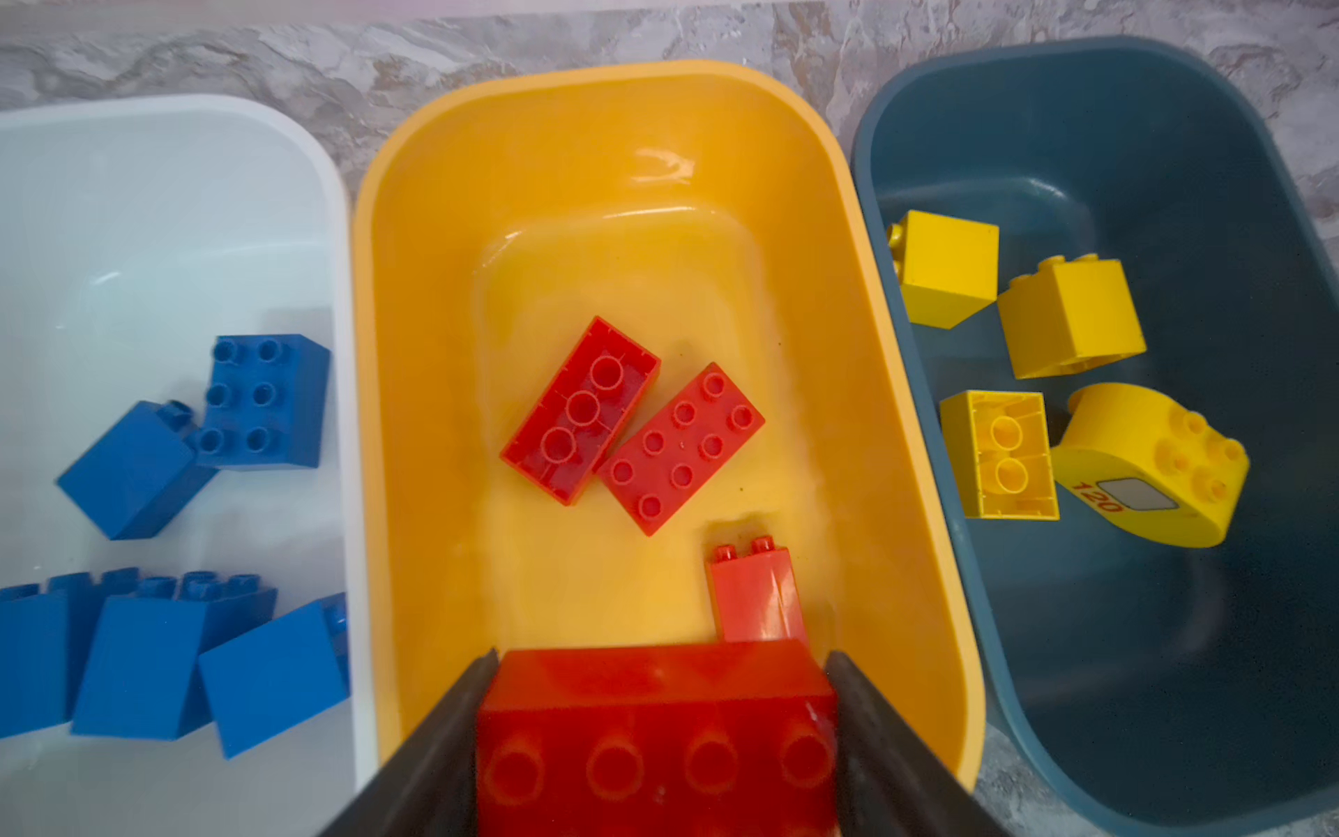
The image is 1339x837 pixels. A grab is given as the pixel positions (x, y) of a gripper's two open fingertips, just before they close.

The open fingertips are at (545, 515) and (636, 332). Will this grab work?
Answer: Yes

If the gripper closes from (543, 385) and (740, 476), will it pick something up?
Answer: Yes

